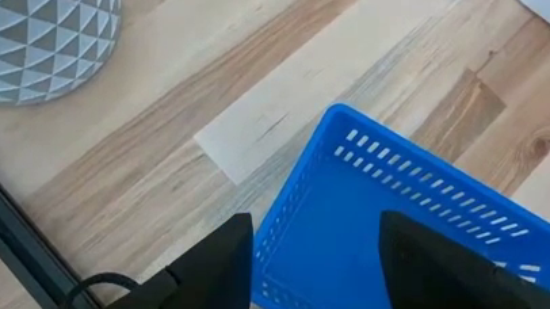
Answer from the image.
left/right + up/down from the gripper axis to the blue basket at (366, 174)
Move 1.9 inches to the right and 2.1 inches down.
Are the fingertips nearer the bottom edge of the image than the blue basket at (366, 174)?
Yes.
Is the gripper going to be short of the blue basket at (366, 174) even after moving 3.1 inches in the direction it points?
yes
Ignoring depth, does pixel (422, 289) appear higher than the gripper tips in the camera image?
No.
